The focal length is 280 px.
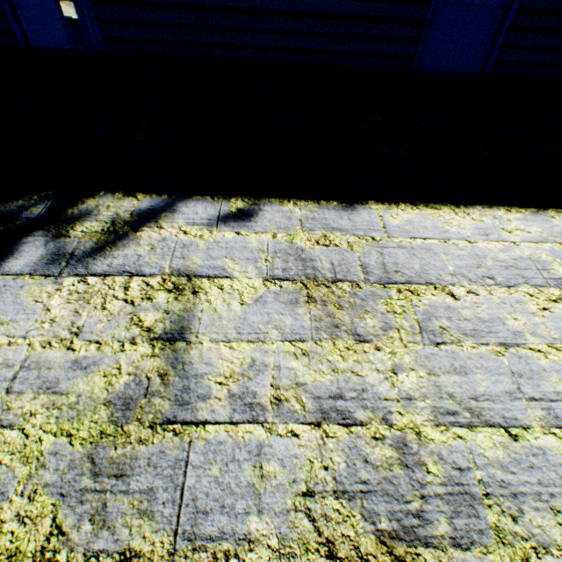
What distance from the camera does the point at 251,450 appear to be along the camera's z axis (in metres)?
1.12

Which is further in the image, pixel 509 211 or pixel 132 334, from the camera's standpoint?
pixel 509 211

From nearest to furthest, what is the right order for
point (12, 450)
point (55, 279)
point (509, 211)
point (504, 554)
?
point (504, 554)
point (12, 450)
point (55, 279)
point (509, 211)

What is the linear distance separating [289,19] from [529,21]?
2.93m

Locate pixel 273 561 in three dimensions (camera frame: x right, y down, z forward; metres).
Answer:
(-0.02, 0.94, 0.94)

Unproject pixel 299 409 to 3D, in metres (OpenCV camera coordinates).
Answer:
(0.08, 0.56, 1.22)

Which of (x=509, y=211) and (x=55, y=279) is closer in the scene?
(x=55, y=279)

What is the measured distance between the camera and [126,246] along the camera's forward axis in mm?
1733

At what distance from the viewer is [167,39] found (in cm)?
351

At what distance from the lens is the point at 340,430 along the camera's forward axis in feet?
3.87

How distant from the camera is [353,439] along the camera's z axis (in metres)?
1.16

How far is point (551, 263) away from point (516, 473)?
138 cm

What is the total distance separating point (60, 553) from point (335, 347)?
1.24 meters

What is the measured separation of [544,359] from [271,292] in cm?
143

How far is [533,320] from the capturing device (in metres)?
1.55

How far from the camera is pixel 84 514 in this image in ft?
3.23

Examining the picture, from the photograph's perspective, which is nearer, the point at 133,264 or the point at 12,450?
the point at 12,450

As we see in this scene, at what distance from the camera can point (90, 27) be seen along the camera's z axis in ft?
25.0

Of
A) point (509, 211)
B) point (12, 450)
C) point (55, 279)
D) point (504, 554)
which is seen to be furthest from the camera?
point (509, 211)

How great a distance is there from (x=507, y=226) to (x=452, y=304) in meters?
0.93

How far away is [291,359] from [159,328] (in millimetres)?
679

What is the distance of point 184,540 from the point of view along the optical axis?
0.96 meters

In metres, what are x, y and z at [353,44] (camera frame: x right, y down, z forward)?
(0.92, -3.00, 3.56)
